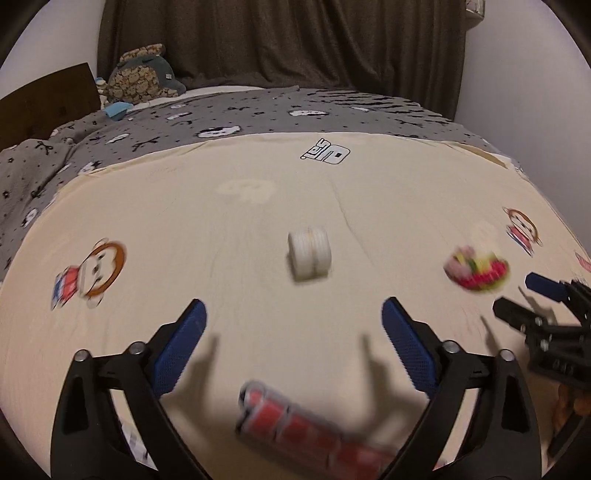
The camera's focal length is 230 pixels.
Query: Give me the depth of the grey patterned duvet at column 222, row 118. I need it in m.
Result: Estimated at 0.492 meters.
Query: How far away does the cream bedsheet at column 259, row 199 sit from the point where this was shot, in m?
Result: Depth: 0.245 meters.
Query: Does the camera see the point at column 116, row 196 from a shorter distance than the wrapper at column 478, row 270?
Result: no
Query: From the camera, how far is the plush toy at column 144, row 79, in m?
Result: It's roughly 0.877 meters from the lens.
